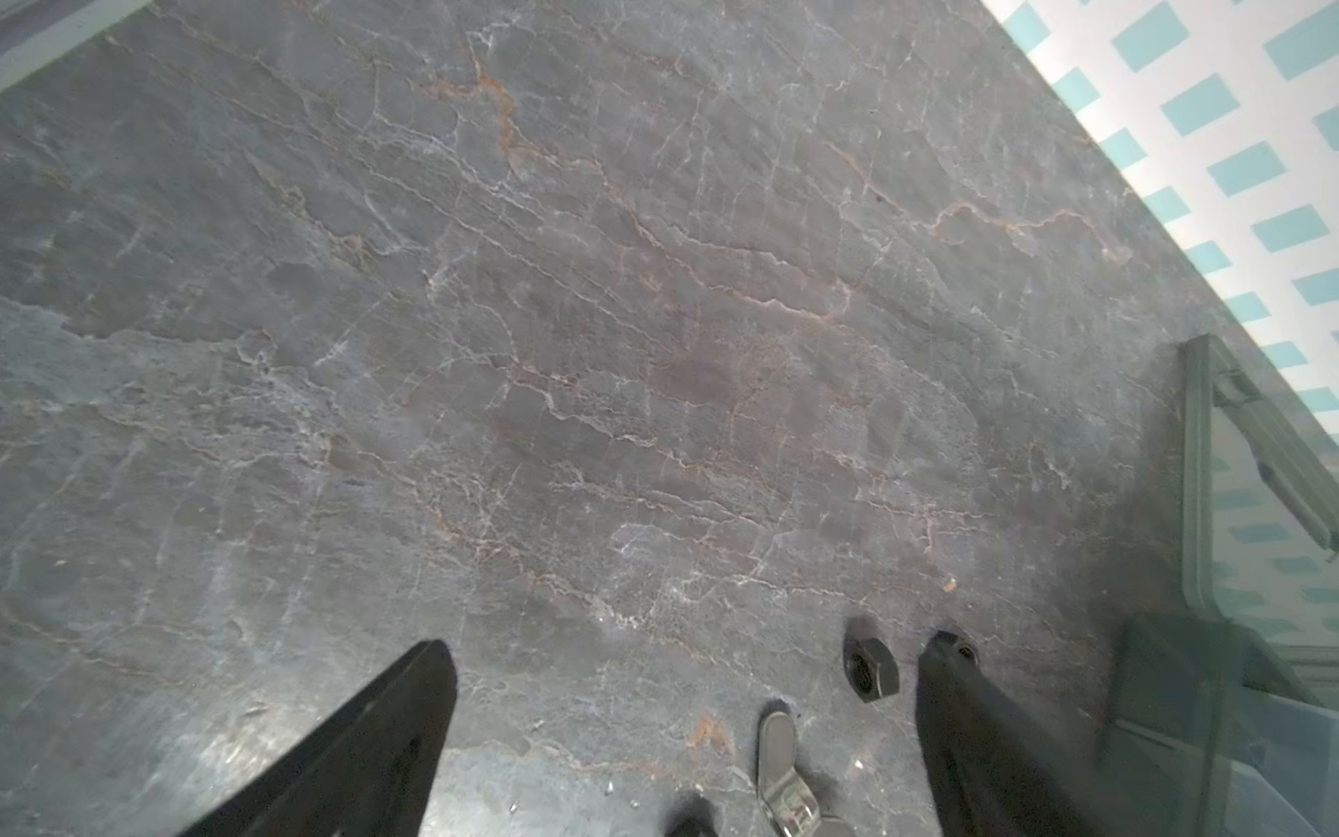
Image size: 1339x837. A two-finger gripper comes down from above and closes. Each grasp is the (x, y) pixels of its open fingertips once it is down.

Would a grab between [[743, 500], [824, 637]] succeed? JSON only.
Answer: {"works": false, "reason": "misses"}

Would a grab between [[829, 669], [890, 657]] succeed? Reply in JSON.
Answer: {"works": true}

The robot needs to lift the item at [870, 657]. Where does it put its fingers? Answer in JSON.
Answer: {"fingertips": [[857, 617], [868, 709]]}

